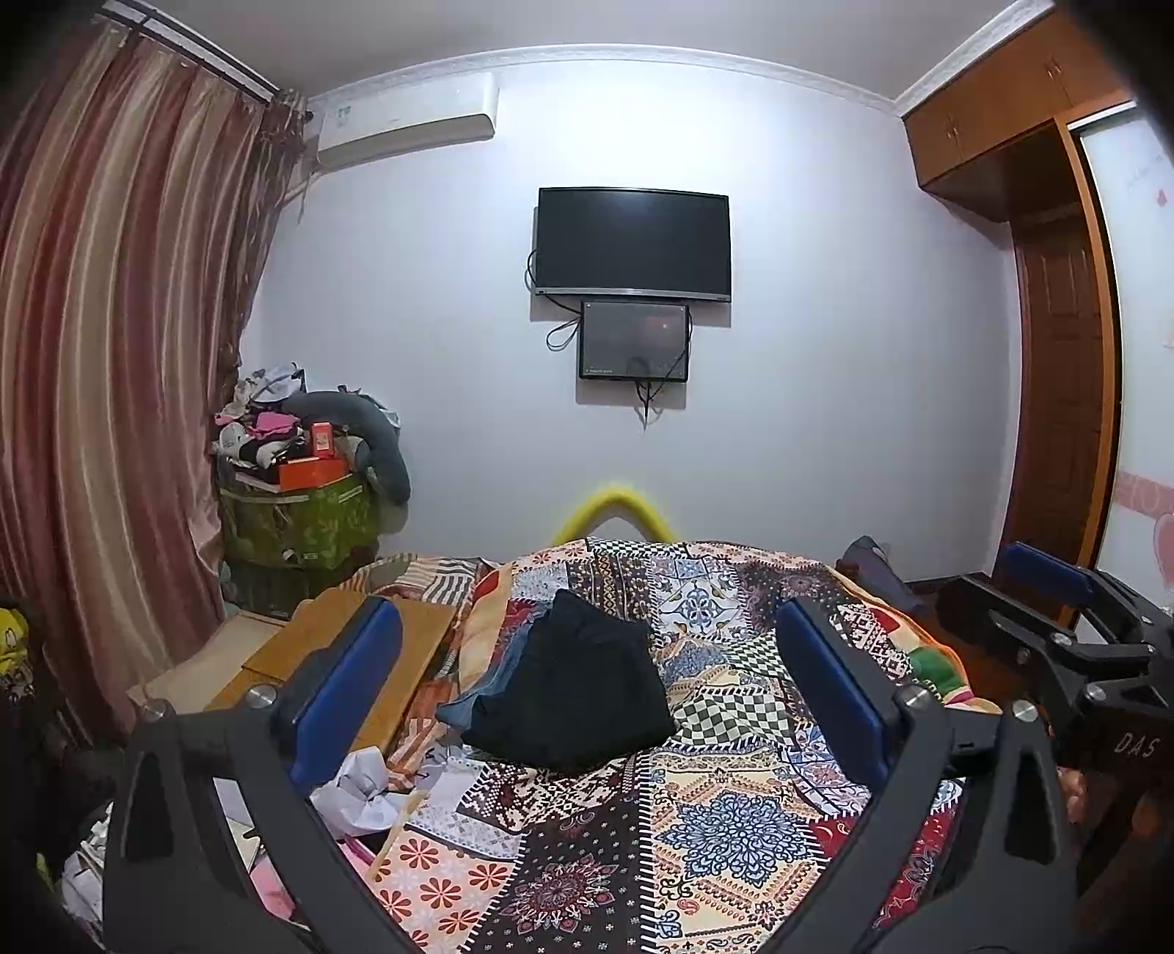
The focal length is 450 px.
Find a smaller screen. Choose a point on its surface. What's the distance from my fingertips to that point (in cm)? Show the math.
Where the fingertips would meet: pixel (588, 591), depth: about 13.1 cm
Smaller screen: pixel (635, 341), depth: about 157.5 cm
Ahead = object depth - fingertip depth = 157.5 - 13.1 = 144.4 cm
Right of the fingertips: about 16.5 cm
Down from the fingertips: about -50.9 cm
Distance = sqrt(ahead^2 + right^2 + down^2) = sqrt(144.4^2 + 16.5^2 + (-50.9)^2) = 154.0 cm
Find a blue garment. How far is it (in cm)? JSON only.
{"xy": [463, 708], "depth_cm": 55.0}
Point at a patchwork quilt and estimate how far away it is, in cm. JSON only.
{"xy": [734, 829], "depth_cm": 28.7}
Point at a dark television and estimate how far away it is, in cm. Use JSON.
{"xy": [632, 244], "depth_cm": 150.8}
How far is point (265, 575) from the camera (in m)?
1.422
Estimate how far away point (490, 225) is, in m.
1.564
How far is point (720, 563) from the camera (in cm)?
100.8
